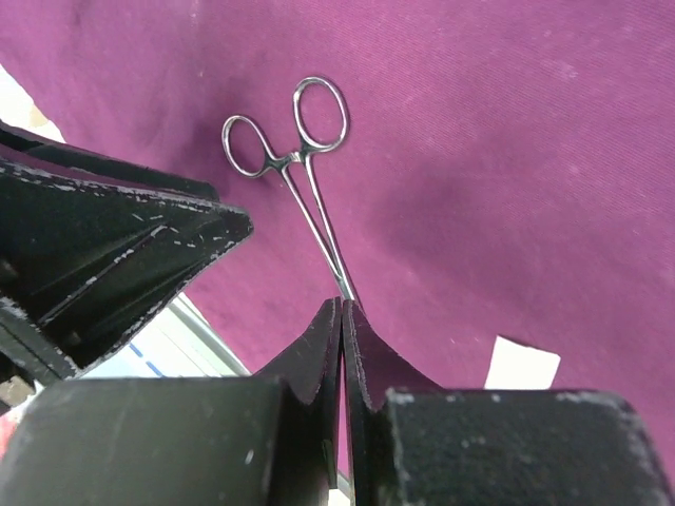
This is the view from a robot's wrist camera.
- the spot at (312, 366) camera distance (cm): 8.6
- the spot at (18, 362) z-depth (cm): 11.4
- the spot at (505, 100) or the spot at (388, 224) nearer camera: spot at (505, 100)
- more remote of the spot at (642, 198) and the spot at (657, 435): spot at (657, 435)
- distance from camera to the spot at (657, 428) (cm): 14.9
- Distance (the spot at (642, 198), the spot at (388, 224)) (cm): 8.5
